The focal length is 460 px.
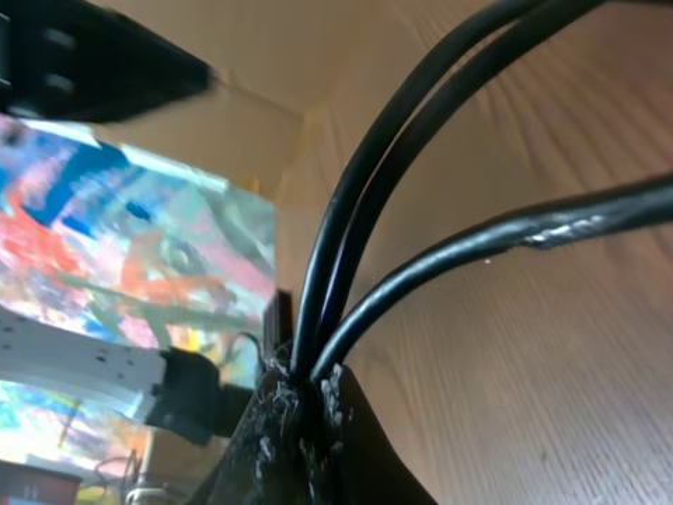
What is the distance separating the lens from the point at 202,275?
3.880 ft

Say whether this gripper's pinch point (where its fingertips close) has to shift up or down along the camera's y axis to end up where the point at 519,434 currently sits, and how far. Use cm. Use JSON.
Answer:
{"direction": "down", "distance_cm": 6.9}

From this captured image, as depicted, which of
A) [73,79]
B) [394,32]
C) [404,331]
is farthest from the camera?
[394,32]

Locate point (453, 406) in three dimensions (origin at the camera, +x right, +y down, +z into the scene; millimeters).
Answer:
(79, 105, 319)

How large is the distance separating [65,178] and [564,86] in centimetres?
98.5

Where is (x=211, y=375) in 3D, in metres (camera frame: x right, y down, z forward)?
(-0.152, 0.148, 0.538)

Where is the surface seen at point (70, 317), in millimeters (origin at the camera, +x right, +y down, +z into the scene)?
(-738, 182, 1204)

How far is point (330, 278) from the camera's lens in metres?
0.092

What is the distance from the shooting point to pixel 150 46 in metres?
0.227

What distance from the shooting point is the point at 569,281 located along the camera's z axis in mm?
268

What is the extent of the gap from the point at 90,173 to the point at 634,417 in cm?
103.3

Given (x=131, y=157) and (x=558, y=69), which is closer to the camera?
(x=558, y=69)

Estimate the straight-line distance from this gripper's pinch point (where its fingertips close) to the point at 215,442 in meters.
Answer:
0.465

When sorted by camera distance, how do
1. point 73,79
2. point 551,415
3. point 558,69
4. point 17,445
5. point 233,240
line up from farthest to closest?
point 17,445
point 233,240
point 558,69
point 551,415
point 73,79

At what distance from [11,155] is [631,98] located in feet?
3.528

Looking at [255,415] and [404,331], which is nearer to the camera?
[255,415]

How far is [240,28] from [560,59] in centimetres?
63.3

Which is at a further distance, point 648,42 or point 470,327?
point 470,327

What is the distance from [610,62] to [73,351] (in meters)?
0.519

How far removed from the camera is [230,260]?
3.800 ft

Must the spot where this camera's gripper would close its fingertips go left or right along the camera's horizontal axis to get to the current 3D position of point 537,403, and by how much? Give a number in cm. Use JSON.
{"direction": "right", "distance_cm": 11.9}

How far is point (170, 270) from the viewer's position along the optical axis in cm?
115.8

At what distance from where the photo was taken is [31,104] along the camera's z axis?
220mm

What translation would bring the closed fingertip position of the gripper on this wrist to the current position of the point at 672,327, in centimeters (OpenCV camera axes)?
(15.7, -0.1, 11.9)

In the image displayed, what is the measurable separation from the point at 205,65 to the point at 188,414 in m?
0.388

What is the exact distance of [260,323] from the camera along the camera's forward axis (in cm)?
132.8

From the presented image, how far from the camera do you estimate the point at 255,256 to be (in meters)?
1.154
